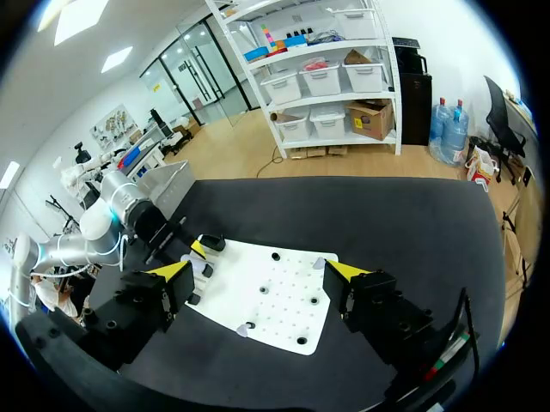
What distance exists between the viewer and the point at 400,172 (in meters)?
1.156

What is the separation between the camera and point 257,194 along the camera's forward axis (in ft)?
1.404

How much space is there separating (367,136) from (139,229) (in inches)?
64.99

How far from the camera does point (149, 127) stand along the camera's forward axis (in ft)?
11.720

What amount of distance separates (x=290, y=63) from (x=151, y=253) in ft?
6.078

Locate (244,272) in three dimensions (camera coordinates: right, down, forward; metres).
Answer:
(-0.034, 0.124, 0.294)

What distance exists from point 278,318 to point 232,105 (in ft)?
13.089

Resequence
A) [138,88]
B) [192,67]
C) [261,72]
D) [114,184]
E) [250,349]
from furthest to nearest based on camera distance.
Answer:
[138,88]
[192,67]
[261,72]
[114,184]
[250,349]

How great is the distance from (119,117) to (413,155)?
5350mm

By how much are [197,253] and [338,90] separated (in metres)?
1.377

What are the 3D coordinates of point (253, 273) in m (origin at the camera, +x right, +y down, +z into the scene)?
(-0.019, 0.123, 0.287)

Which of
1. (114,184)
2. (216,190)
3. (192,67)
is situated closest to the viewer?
(114,184)

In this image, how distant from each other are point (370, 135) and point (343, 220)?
4.536ft

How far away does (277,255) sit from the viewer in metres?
0.288

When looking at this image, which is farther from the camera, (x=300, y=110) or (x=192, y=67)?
(x=192, y=67)

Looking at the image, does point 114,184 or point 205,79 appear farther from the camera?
point 205,79

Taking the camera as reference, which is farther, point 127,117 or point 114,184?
point 127,117

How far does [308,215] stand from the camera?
33.3 centimetres

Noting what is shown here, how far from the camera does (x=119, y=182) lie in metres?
0.318

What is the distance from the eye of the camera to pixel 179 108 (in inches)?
149.56

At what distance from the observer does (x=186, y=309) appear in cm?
28.1

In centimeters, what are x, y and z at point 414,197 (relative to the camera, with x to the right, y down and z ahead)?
(28.0, -0.5, 25.4)

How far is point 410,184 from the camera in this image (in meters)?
0.274
